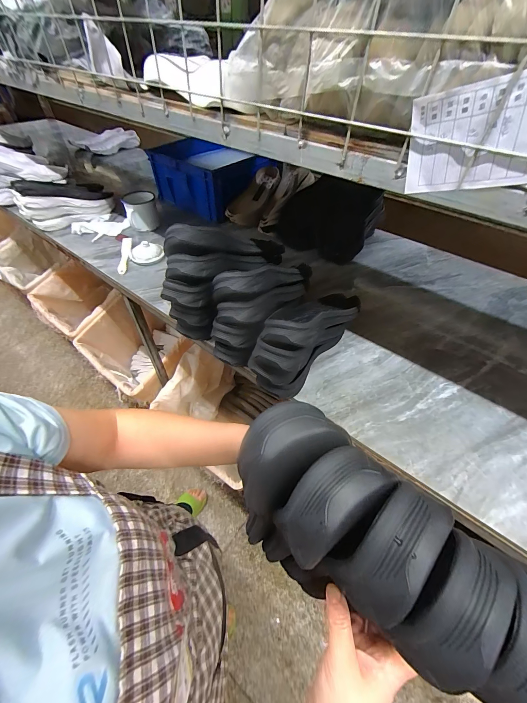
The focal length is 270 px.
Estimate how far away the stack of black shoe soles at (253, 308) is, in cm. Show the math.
Edge pixels: (243, 271), (243, 366)
True size across the view ≈ 20.2 cm
Size in the image = 366 - 271 = 95 px
Distance from the camera = focal length · true size / size in the image = 270 · 20.2 / 95 = 57.4 cm
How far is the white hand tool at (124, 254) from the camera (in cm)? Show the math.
Edge pixels: (127, 237), (121, 275)
True size across the view ≈ 12.1 cm
Size in the image = √((127 - 121)² + (275 - 237)²) = 38 px
Distance from the camera = focal length · true size / size in the image = 270 · 12.1 / 38 = 86.0 cm
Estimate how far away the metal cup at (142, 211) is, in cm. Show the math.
Edge pixels: (140, 191), (140, 232)
True size across the view ≈ 14.5 cm
Size in the image = 232 - 191 = 41 px
Distance from the camera = focal length · true size / size in the image = 270 · 14.5 / 41 = 95.5 cm
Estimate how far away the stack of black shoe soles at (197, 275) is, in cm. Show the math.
Edge pixels: (163, 250), (284, 250)
True size across the view ≈ 26.3 cm
Size in the image = 284 - 163 = 121 px
Distance from the camera = focal length · true size / size in the image = 270 · 26.3 / 121 = 58.7 cm
